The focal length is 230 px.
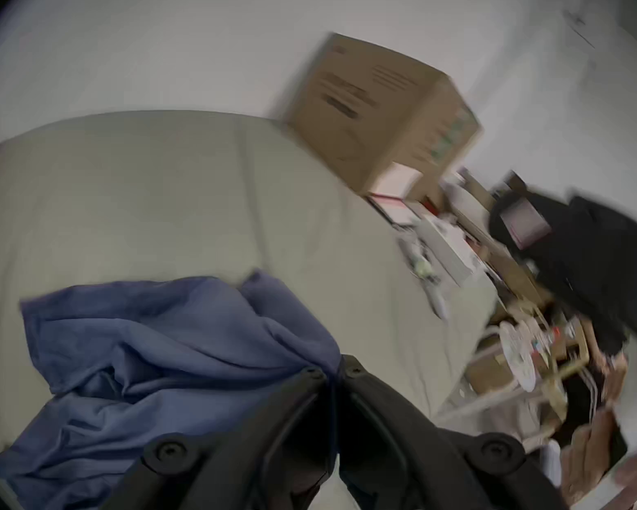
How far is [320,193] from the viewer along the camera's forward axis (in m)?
0.641

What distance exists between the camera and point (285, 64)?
0.756 m

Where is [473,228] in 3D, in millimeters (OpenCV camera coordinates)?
(722, -133, 928)

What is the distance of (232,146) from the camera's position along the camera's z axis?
62.2 cm

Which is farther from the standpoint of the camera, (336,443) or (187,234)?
(187,234)

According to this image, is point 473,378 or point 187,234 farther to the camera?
point 473,378

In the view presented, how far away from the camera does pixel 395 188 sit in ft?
2.748

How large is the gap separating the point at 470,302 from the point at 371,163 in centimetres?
55.7

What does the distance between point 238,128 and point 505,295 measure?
163.0 cm

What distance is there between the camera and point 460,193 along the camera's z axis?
3.485 ft

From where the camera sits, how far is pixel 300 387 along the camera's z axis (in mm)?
81

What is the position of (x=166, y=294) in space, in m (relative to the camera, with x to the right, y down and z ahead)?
(-0.184, 0.046, 0.241)

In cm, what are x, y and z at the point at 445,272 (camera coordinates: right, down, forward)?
(41.1, 5.4, 67.9)

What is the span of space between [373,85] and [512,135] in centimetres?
245.4

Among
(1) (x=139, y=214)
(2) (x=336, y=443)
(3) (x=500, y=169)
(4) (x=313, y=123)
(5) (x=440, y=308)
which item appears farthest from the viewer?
(3) (x=500, y=169)

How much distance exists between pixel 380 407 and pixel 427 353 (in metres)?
0.429

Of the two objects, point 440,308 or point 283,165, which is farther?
point 283,165

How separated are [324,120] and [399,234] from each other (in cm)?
52.7

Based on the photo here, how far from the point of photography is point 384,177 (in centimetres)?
74.0

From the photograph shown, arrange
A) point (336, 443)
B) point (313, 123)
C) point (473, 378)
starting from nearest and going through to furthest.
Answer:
point (336, 443) → point (313, 123) → point (473, 378)

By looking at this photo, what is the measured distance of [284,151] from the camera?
749mm

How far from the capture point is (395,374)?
34.8 cm

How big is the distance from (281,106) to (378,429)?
1166mm
